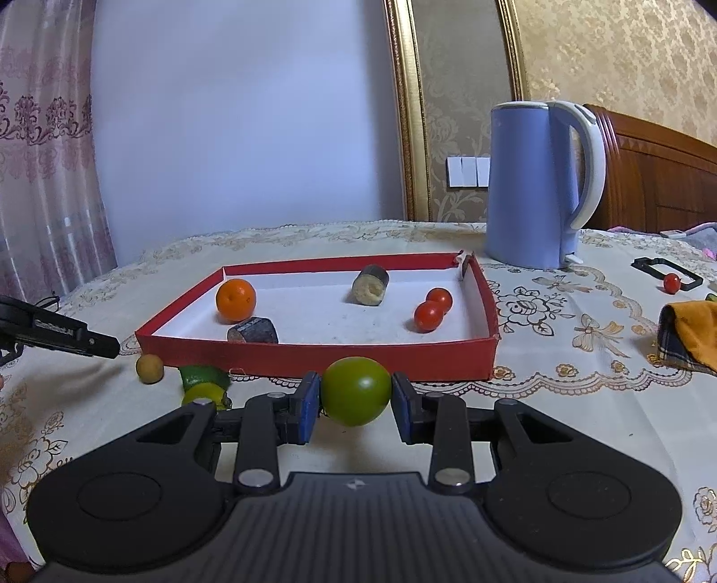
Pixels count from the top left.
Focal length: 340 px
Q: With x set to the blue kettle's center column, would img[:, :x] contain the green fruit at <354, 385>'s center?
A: yes
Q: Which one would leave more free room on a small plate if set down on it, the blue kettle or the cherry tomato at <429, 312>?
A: the cherry tomato
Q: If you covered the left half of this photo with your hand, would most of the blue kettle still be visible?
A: yes
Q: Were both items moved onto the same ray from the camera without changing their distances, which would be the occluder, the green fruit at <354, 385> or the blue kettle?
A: the green fruit
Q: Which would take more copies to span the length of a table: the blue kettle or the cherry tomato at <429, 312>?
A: the cherry tomato
